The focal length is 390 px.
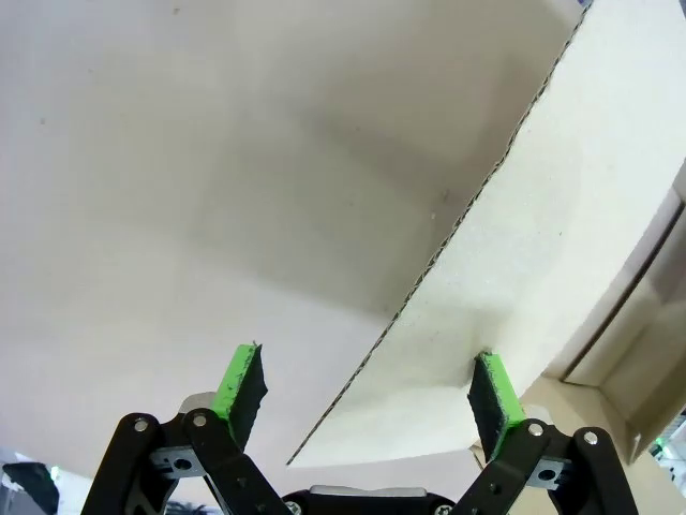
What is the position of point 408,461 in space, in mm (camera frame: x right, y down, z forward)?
(76, 231, 408)

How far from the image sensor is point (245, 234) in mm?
225

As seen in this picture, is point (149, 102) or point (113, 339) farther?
point (113, 339)

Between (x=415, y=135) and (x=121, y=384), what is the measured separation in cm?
27.8

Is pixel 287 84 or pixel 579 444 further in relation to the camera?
pixel 287 84

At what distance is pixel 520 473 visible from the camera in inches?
2.98

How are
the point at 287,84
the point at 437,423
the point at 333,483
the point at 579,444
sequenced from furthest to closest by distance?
1. the point at 333,483
2. the point at 287,84
3. the point at 437,423
4. the point at 579,444

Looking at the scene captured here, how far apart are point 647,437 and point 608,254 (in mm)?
369

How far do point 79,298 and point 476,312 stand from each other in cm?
24.0

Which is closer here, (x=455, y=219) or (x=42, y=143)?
(x=42, y=143)

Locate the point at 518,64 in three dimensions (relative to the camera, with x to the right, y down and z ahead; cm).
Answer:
(10.9, -12.3, 20.4)

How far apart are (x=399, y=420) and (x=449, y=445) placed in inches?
1.90

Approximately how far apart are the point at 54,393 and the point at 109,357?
0.082 meters

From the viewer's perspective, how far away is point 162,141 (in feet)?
0.609

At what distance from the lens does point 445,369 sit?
134mm

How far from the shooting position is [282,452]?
0.345m

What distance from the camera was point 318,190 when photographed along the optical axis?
221 millimetres

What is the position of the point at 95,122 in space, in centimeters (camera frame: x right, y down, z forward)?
(-13.3, -7.5, 17.0)

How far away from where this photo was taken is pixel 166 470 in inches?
3.61

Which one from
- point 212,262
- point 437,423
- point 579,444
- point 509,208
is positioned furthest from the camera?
point 212,262

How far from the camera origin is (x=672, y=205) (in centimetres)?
29.4

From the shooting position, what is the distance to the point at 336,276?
25.3 centimetres
